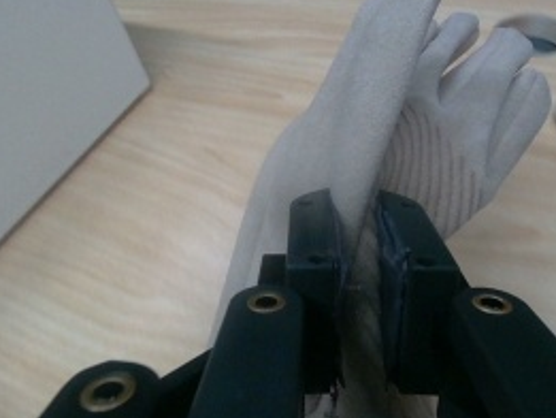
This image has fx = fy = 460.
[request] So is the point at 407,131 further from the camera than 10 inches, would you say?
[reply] no
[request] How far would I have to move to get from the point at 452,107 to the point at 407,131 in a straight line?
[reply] 0.9 inches
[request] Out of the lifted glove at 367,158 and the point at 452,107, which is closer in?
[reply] the lifted glove at 367,158
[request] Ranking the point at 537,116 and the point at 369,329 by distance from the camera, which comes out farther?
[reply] the point at 537,116
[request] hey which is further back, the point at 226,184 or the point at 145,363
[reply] the point at 226,184
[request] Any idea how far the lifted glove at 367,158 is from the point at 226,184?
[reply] 6.8 inches
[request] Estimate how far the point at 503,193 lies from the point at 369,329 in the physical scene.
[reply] 6.7 inches
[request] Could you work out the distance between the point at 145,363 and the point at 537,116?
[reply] 7.3 inches
